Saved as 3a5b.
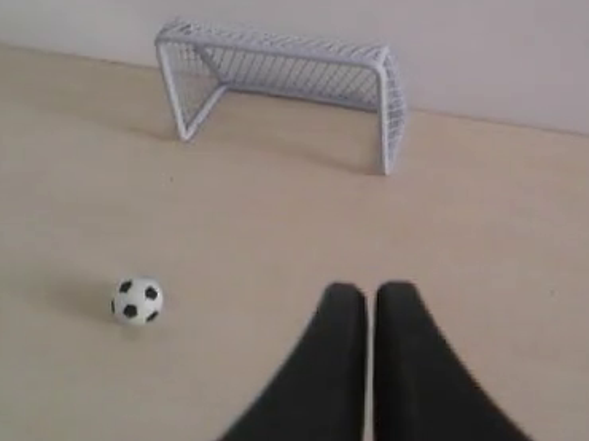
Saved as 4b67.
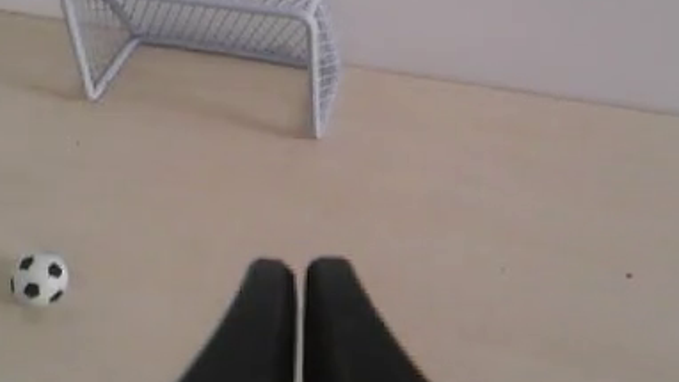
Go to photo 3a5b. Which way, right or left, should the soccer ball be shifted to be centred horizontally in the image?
right

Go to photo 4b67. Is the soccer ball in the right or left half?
left

